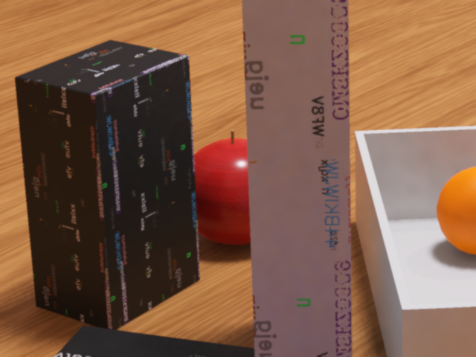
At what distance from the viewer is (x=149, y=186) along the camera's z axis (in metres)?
1.079

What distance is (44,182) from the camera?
1072mm

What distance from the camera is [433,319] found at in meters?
0.934

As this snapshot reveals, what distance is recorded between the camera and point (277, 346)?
866 millimetres

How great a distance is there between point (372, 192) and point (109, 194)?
0.603ft

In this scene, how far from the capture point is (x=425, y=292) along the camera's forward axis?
1112mm

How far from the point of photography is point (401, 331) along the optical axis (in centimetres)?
94.2

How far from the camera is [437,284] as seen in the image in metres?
1.123

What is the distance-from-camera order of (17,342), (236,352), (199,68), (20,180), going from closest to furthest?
(236,352), (17,342), (20,180), (199,68)

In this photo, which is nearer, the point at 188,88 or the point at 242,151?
the point at 188,88

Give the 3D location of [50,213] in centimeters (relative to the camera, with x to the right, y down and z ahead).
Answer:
(-12.7, 2.3, 107.8)

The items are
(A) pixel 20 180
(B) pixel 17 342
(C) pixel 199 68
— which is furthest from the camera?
(C) pixel 199 68

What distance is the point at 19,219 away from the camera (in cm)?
126.5

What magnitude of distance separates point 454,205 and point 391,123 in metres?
0.310

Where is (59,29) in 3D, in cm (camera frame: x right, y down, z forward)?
(-19.6, -16.4, 175.3)

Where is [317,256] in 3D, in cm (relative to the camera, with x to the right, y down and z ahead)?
(4.2, 4.1, 84.4)

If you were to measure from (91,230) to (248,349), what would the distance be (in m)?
0.137

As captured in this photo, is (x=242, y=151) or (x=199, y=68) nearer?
(x=242, y=151)

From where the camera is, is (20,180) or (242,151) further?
(20,180)

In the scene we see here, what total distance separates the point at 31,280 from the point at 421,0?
2.588ft

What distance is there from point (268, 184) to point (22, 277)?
0.385 metres

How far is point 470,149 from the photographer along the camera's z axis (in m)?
1.211

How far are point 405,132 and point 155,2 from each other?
0.694 metres
